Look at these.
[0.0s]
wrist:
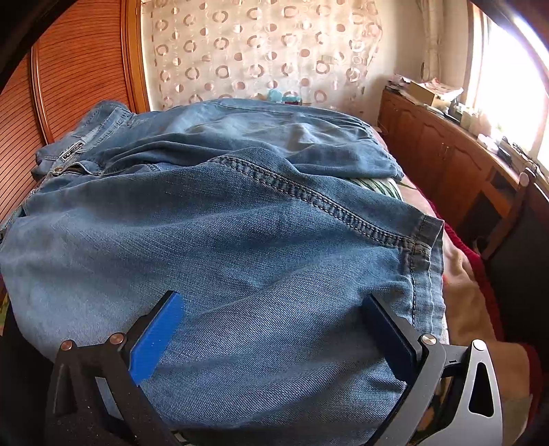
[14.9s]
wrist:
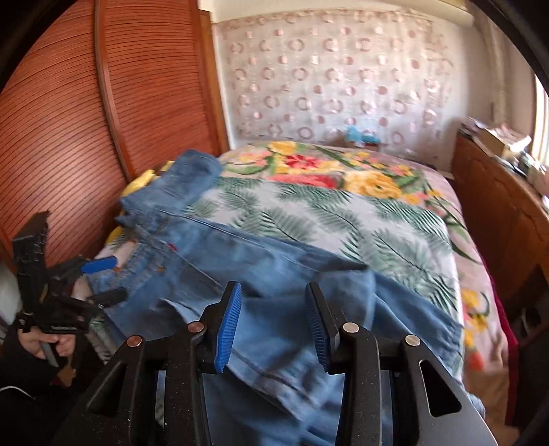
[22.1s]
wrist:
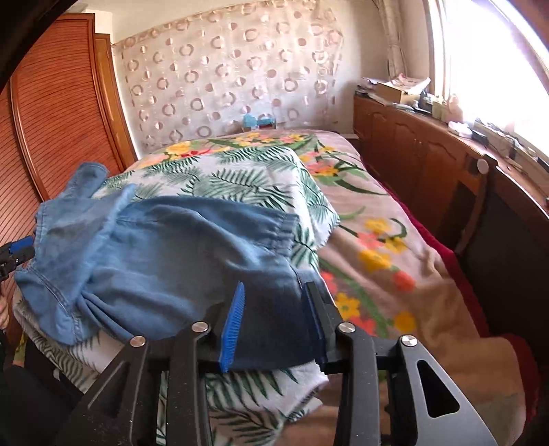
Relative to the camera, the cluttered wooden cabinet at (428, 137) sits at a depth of 0.919 m.
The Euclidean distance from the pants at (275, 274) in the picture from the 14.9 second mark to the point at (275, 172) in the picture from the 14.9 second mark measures 0.934 m.
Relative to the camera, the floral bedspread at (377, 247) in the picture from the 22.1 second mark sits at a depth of 0.552 m.
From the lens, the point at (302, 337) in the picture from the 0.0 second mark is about 0.105 m away.
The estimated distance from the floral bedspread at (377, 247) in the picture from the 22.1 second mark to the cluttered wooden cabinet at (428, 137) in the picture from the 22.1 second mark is 0.937 m.
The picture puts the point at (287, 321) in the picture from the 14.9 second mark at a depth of 0.220 m.
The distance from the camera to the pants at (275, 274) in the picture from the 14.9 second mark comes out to 0.277 m.
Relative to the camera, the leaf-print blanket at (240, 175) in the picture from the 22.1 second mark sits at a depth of 0.402 m.
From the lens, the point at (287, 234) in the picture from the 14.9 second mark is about 0.356 m away.
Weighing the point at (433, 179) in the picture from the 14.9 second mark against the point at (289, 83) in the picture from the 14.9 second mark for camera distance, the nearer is the point at (433, 179) in the picture from the 14.9 second mark.
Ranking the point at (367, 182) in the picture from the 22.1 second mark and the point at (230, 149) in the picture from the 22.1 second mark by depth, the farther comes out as the point at (230, 149) in the picture from the 22.1 second mark.
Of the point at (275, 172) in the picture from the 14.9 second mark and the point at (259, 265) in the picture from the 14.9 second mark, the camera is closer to the point at (259, 265) in the picture from the 14.9 second mark.
